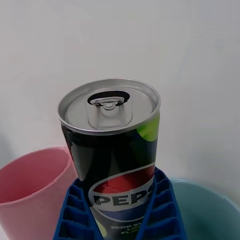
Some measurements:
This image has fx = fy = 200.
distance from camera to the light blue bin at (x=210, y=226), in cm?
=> approx. 25 centimetres
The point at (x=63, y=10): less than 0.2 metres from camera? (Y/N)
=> N
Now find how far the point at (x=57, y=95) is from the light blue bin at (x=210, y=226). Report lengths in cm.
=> approx. 33 centimetres
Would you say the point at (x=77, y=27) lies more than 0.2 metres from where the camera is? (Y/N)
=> Y
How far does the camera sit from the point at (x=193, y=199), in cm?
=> approx. 25 centimetres
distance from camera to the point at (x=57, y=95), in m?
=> approx. 0.38 metres
